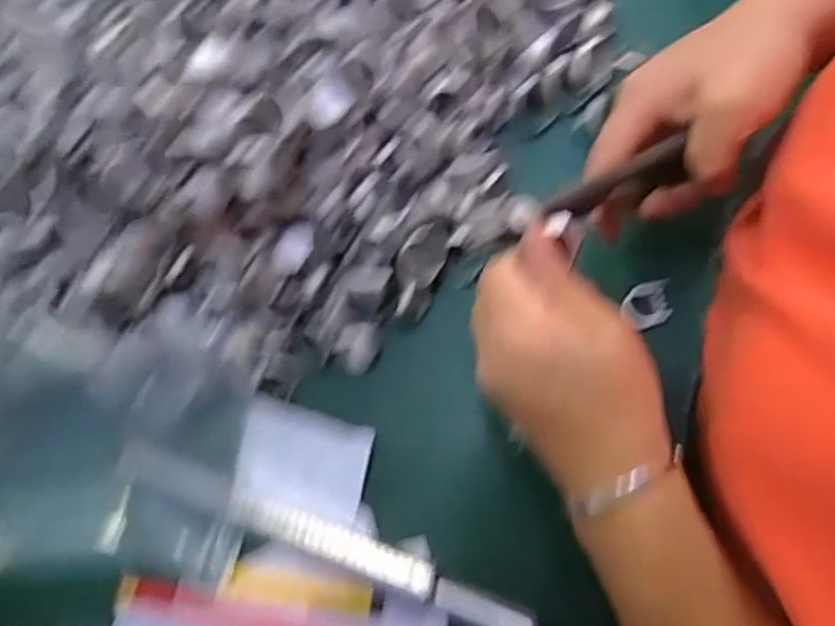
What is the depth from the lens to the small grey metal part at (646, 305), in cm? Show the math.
Edges: (646, 281), (646, 331)
True size across the line of sight ≈ 2.9 cm
Apparent size = 331 - 281 = 50 px
Focal length ≈ 680 px
Depth = focal length * true size / apparent size = 680 * 2.9 / 50 = 39.4 cm
